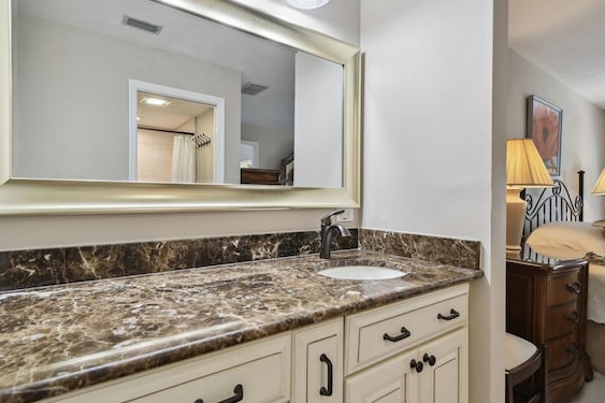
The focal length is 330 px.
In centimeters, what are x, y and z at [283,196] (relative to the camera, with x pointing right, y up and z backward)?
(-9, 3, -154)

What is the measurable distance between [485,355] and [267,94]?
1427 mm

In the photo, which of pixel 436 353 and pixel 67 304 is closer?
pixel 67 304

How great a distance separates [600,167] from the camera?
4420mm

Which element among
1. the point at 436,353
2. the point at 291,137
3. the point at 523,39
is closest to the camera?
the point at 436,353

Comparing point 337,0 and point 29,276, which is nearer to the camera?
point 29,276

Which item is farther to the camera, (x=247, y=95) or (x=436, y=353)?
(x=247, y=95)

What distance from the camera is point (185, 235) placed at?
1.26 metres

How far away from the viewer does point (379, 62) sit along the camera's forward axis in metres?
1.72

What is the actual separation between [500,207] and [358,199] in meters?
0.66

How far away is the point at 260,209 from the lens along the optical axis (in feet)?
4.75

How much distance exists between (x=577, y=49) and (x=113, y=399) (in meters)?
3.96

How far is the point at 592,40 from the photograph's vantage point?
9.13 ft

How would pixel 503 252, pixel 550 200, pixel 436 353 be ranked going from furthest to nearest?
pixel 550 200 → pixel 503 252 → pixel 436 353

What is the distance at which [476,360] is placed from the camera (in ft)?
4.41

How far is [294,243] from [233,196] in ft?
1.27

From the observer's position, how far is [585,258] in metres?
2.37

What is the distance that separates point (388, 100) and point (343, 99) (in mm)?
238

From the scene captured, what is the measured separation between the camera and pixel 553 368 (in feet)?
6.03

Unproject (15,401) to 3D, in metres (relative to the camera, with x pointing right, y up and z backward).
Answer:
(-0.42, -0.30, -0.47)

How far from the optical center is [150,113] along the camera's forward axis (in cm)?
121

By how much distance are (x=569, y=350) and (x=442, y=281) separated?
4.47 ft

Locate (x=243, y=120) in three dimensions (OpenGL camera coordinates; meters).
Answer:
(-0.27, 0.36, -1.46)
